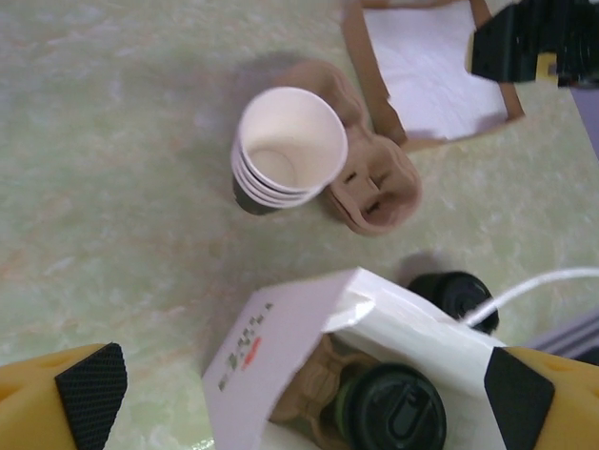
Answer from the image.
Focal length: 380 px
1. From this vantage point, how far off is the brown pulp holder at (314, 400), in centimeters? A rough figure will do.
38
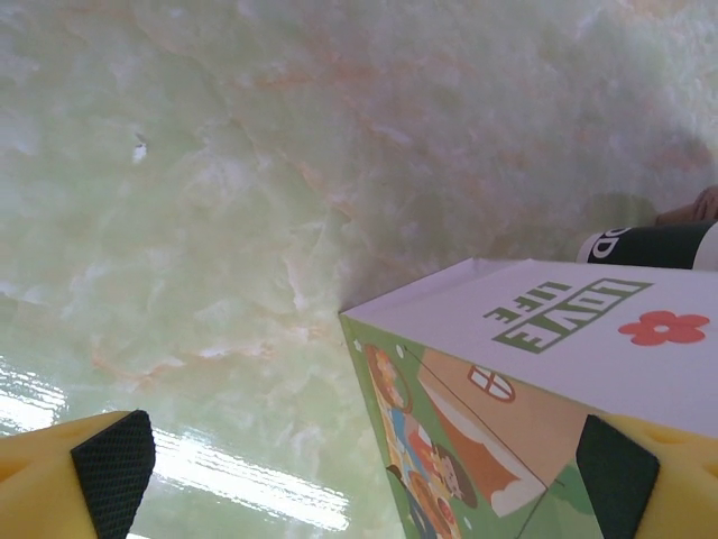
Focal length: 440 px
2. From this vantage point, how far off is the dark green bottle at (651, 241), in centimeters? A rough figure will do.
31
